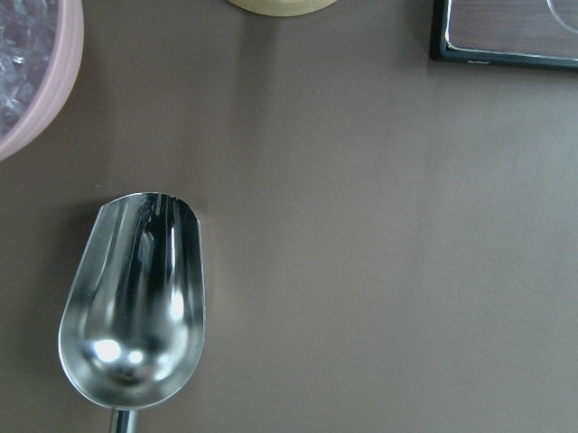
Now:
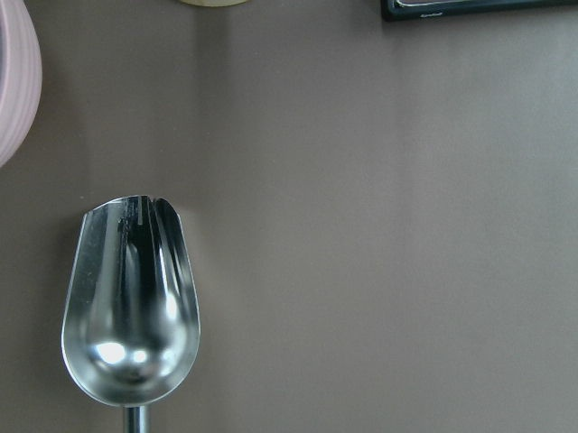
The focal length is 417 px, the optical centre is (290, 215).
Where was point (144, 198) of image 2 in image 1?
[163, 197]
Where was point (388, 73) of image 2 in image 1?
[426, 111]
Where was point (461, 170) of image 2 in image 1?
[479, 216]
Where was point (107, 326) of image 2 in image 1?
[107, 322]
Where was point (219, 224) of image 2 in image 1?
[235, 233]
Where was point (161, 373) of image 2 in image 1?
[155, 377]
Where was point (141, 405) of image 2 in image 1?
[132, 409]
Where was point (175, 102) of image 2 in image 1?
[210, 104]
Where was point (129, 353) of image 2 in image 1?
[125, 352]
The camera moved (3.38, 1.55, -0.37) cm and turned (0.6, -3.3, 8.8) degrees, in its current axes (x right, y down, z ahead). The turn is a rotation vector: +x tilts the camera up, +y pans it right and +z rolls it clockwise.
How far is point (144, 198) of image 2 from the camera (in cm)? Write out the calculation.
Same point in image 1: (163, 197)
Lens distortion: small
Corrected for the turn = (163, 197) rotated by (-0.6, 3.3, -8.8) degrees = (188, 219)
Parallax in x = 188 − 144 = 44 px
Pixels from centre = 188 − 290 = -102 px
Depth = (focal length × move right − pixels from centre × move ahead) / parallax = (417 × 3.38 − (-102) × (-0.37)) / 44 = (1409.46 − 37.74) / 44 = 1371.72 / 44 = 31.2 cm
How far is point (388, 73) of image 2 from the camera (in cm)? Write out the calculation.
Same point in image 1: (426, 111)
Lens distortion: small
Corrected for the turn = (426, 111) rotated by (-0.6, 3.3, -8.8) degrees = (435, 92)
Parallax in x = 435 − 388 = 47 px
Pixels from centre = 435 − 290 = 145 px
Depth = (focal length × move right − pixels from centre × move ahead) / parallax = (417 × 3.38 − 145 × (-0.37)) / 47 = (1409.46 − (-53.65)) / 47 = 1463.11 / 47 = 31.1 cm
